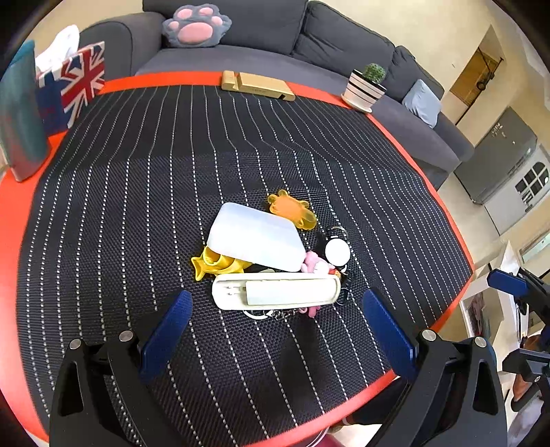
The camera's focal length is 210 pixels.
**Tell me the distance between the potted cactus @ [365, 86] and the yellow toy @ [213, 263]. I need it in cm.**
Looks like 48.9 cm.

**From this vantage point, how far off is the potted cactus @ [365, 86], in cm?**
36.2 cm.

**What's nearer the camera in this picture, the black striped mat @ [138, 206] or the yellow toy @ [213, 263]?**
Pretty sure it's the yellow toy.

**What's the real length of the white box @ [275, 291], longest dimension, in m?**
About 0.077 m.

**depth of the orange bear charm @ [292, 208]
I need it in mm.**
The camera is 167 mm from the orange bear charm @ [292, 208].

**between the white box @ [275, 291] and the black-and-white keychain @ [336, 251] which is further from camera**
It would be the black-and-white keychain.

